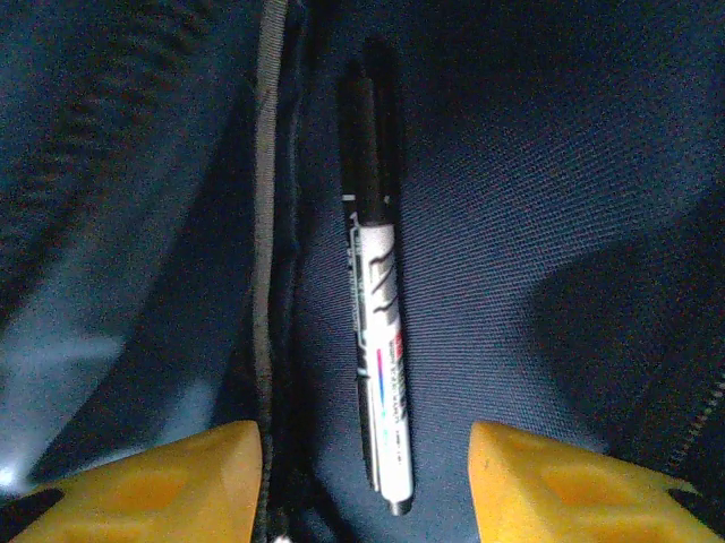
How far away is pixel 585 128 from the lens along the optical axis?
87 millimetres

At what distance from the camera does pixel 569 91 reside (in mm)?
87

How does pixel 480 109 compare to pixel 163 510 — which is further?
pixel 480 109

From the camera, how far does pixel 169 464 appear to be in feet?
0.234

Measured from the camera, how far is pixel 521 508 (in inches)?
2.60

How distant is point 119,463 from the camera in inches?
2.80

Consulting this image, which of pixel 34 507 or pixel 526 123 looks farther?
pixel 526 123

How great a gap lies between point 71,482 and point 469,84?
107 mm

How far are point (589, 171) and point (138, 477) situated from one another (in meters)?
0.098

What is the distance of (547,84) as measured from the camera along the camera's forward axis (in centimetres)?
9.0

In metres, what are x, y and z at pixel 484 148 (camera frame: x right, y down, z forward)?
(0.028, -0.029, 0.102)

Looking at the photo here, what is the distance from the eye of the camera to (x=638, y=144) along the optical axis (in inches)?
3.21

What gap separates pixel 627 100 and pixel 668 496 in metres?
0.067

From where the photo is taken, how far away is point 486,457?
0.269 feet

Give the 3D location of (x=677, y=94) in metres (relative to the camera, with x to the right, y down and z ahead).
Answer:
(0.055, -0.032, 0.076)

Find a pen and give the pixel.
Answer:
[377,304]

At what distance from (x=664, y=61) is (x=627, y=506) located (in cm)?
7.3
